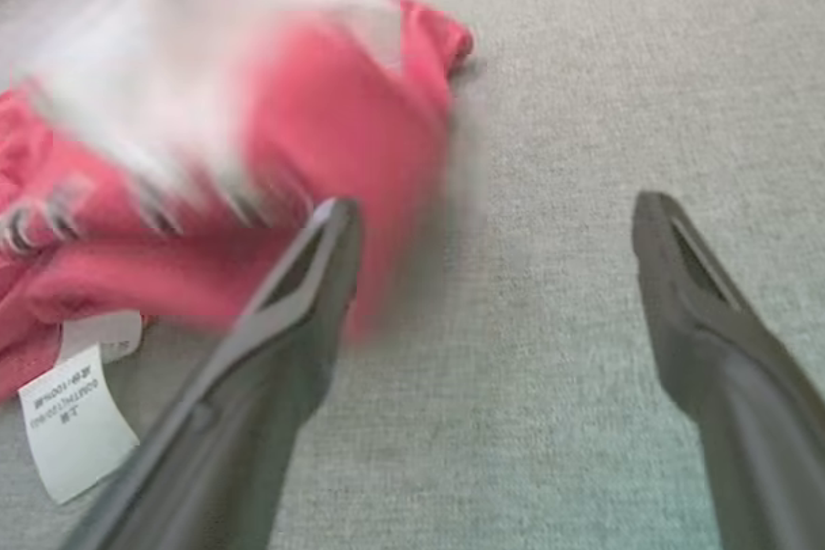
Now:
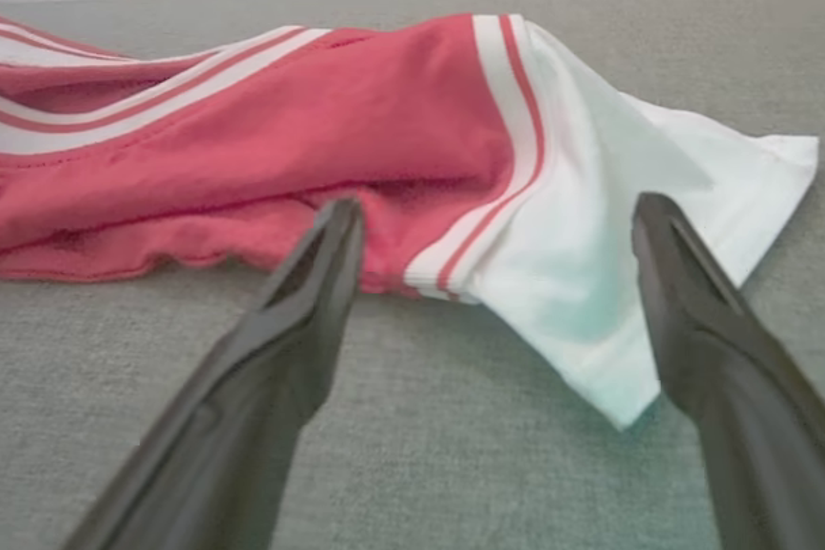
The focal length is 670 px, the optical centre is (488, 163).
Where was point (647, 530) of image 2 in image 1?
hidden
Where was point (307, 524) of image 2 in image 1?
[447, 403]
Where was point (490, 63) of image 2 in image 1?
moved
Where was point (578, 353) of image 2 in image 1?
hidden
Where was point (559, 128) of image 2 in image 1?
moved
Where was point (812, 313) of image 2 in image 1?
out of view
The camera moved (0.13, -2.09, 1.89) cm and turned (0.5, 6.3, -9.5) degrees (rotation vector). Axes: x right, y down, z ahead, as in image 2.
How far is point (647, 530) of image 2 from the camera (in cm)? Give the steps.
In image 1: hidden, so can't triangulate
Depth by eye ≈ 13.9 cm
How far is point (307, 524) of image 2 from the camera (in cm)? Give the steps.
In image 1: (447, 403)
Lens distortion: small
Without the rotation = (447, 403) rotated by (-0.5, -6.3, 9.5) degrees = (332, 397)
Disparity in y = 397 - 524 = -127 px
Pixels from centre = 397 - 163 = 234 px
Depth = (focal length × move down - pixels from centre × move ahead) / disparity = (670 × (-2.09) - 234 × 1.89) / (-127) = (-1400.3 - 442.26) / (-127) = -1842.56 / (-127) = 14.5 cm
